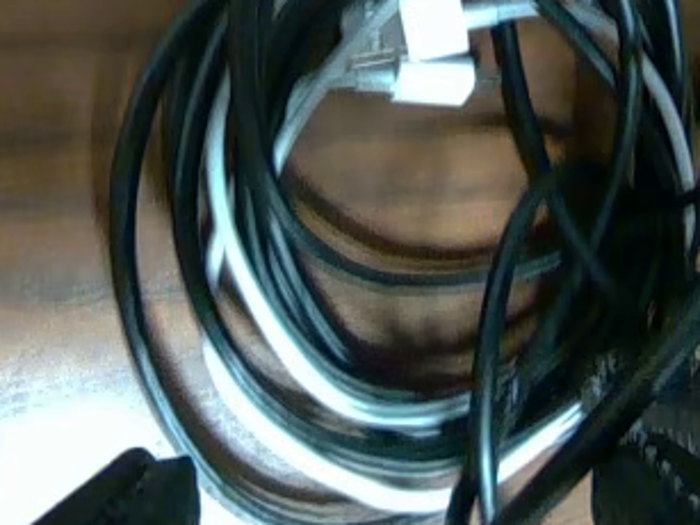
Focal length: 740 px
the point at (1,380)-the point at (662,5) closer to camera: the point at (1,380)
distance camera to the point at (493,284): 15.5 cm
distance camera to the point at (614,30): 15.6 cm
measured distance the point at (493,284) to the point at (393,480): 4.8 cm
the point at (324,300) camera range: 15.7 cm
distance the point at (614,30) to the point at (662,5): 1.4 cm
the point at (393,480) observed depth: 16.2 cm
